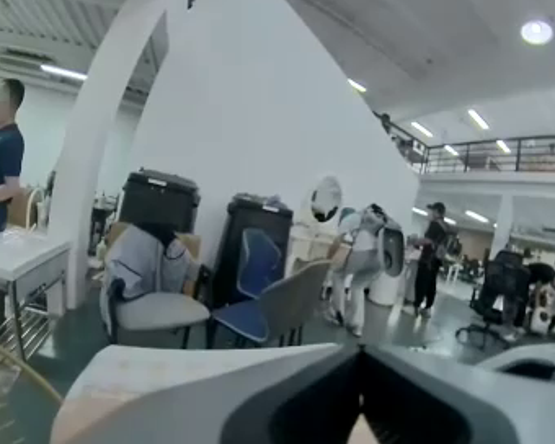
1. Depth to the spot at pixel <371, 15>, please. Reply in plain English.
Looking through the camera, the spot at pixel <371, 15> is about 4.52 meters away.
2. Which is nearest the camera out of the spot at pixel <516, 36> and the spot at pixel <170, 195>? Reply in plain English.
The spot at pixel <516, 36> and the spot at pixel <170, 195> differ in depth, and the closer of them is the spot at pixel <170, 195>.
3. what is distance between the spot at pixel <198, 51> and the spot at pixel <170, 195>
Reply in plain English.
The spot at pixel <198, 51> and the spot at pixel <170, 195> are 1.67 meters apart.
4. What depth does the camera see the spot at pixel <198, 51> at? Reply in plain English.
The depth of the spot at pixel <198, 51> is 2.40 meters.
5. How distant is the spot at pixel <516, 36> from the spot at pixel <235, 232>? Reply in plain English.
The distance of the spot at pixel <235, 232> from the spot at pixel <516, 36> is about 6.73 meters.
